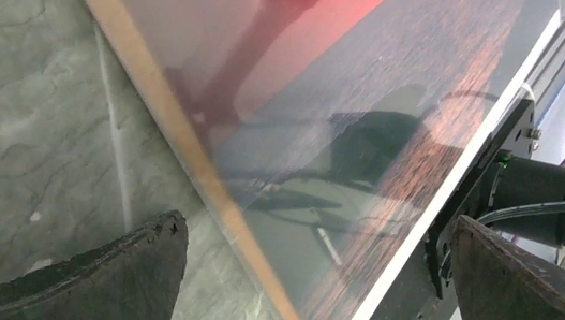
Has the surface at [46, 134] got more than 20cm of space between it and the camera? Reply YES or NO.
NO

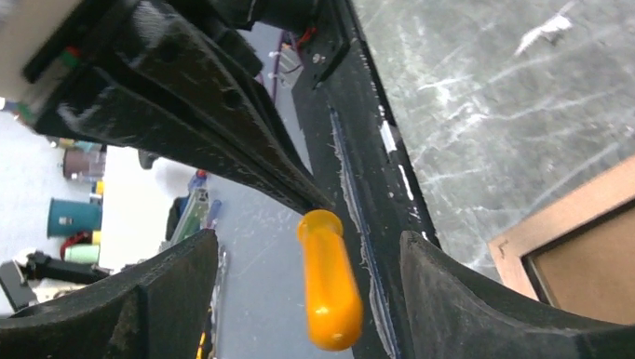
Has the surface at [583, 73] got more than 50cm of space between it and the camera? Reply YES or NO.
NO

